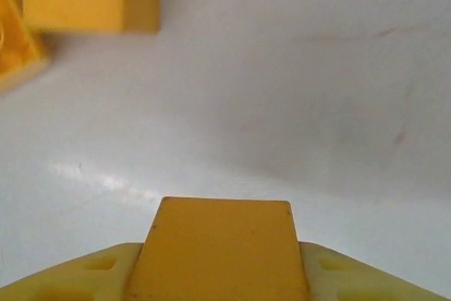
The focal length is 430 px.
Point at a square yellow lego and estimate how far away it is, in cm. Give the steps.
Position in the image: (217, 299)
Edge pixels: (128, 285), (306, 287)
Apparent size = √((306 − 128)² + (287 − 285)²) = 178 px
True size ≈ 3.0 cm
Distance = focal length × true size / apparent size = 430 × 3.0 / 178 = 7.2 cm
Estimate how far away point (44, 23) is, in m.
0.12
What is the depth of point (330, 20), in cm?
13.9
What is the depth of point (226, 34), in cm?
14.6
